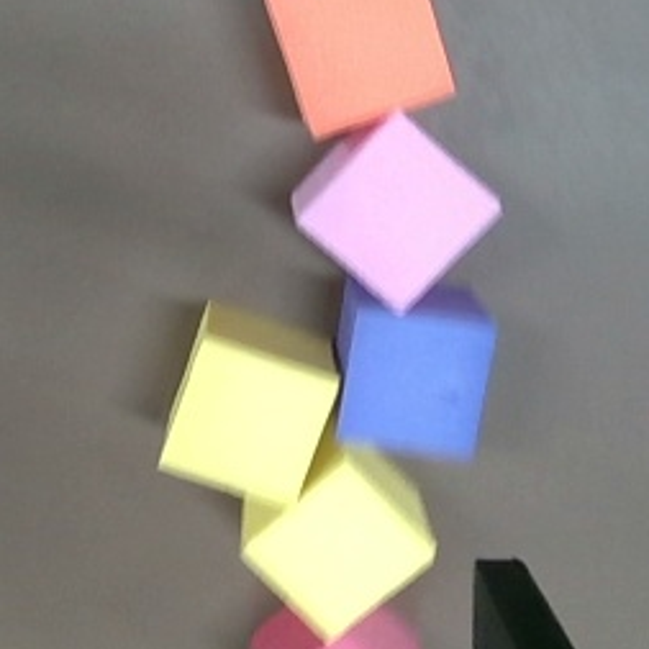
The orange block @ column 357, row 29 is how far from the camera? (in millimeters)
387
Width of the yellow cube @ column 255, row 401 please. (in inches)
2.5
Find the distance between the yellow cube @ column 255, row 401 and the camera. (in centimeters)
42.0
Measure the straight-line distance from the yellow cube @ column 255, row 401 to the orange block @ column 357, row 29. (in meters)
0.159
